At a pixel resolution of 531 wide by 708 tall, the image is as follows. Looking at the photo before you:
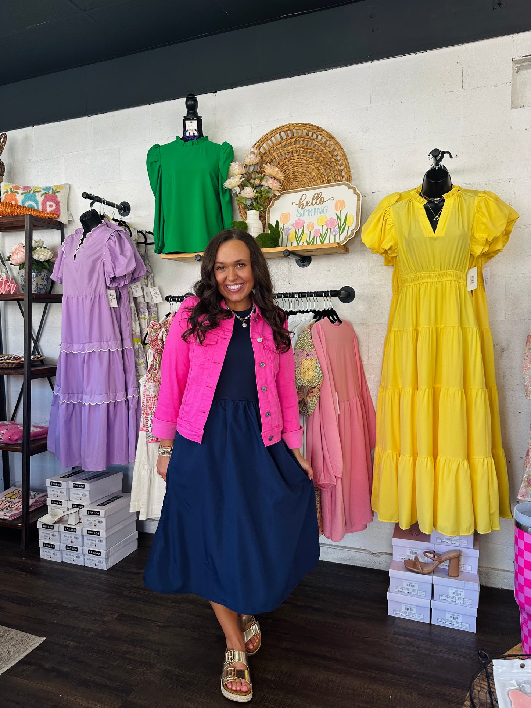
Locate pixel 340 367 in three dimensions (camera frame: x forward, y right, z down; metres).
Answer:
(2.42, 0.36, 0.06)

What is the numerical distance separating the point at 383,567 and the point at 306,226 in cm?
187

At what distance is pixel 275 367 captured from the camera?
1929 millimetres

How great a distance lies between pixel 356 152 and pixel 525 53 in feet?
2.83

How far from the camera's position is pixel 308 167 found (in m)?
2.70

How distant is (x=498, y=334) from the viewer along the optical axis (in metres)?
2.46

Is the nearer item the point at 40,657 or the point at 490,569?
the point at 40,657

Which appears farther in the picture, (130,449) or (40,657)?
(130,449)

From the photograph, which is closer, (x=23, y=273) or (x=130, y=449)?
(x=130, y=449)

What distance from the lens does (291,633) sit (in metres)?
2.13

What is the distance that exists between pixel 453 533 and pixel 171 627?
1.27 metres

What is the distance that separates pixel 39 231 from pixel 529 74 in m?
3.08

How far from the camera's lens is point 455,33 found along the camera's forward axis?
242cm

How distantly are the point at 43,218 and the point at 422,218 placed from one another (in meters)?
2.30

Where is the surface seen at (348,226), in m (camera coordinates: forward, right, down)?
(2.53, 0.42, -0.64)

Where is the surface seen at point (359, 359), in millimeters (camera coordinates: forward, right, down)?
(2654, 498, 31)

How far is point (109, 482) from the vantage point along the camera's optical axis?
117 inches

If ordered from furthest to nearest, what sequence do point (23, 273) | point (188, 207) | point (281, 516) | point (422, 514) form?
point (23, 273) > point (188, 207) > point (422, 514) > point (281, 516)

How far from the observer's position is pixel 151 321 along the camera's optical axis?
301 cm

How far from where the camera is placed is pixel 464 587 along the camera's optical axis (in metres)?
2.14

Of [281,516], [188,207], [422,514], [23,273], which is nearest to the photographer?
[281,516]

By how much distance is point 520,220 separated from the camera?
238 cm

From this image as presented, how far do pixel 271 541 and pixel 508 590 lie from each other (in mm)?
1437
